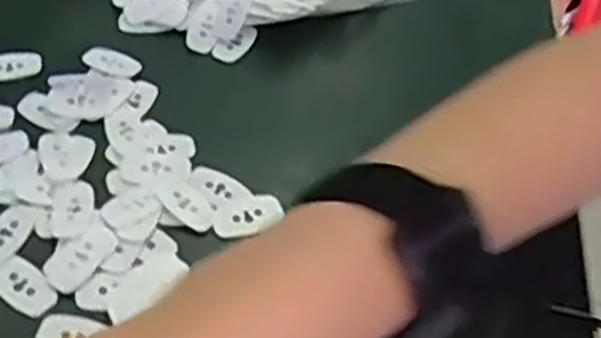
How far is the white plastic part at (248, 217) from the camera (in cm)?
36.3
